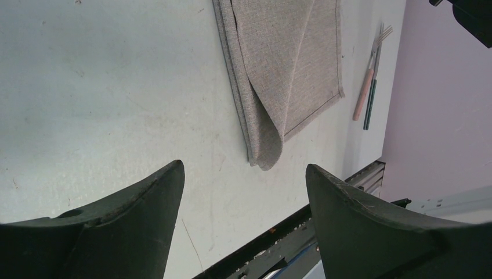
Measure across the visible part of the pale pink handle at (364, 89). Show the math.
Real size ≈ 11.4 cm
Opposite edges: (355, 120), (371, 69)
Apparent size = √((371 - 355)² + (120 - 69)²) = 53 px
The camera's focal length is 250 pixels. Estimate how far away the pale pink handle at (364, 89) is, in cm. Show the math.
Distance = focal length · real size / apparent size = 250 · 11.4 / 53 = 53.8 cm
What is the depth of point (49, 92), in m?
0.145
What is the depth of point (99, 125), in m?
0.168
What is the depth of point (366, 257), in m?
0.075
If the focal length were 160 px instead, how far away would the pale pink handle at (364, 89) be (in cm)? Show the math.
Distance = focal length · real size / apparent size = 160 · 11.4 / 53 = 34.4 cm
